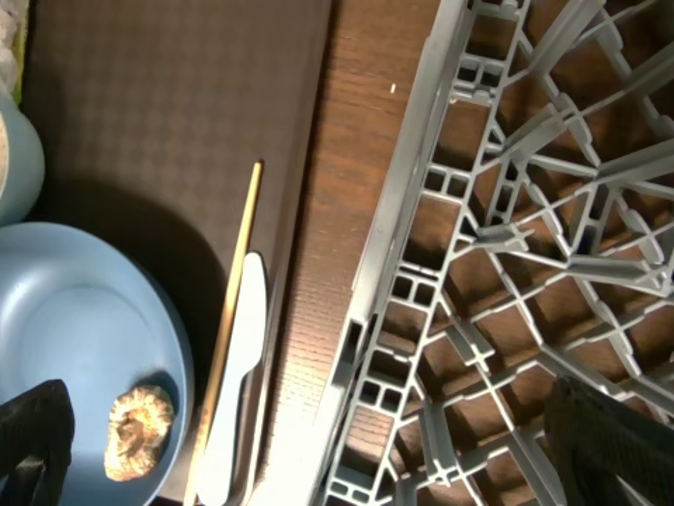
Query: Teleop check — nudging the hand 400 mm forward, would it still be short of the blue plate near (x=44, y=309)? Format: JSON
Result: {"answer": false}
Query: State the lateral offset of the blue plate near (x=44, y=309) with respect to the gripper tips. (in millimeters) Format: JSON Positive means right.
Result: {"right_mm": -196}
